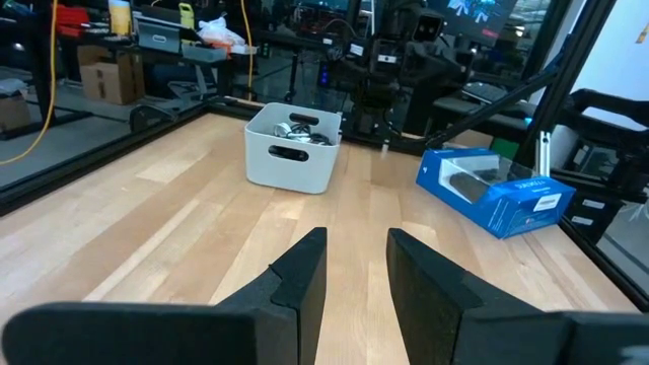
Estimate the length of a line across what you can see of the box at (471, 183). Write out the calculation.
Actual span ≈ 24.2 cm
Endpoints: (422, 161), (557, 222)
Apparent span = √((557 - 422)² + (222 - 161)²) = 148 px
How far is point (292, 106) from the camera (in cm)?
60.8
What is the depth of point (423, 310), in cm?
7.4
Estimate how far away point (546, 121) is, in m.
0.669
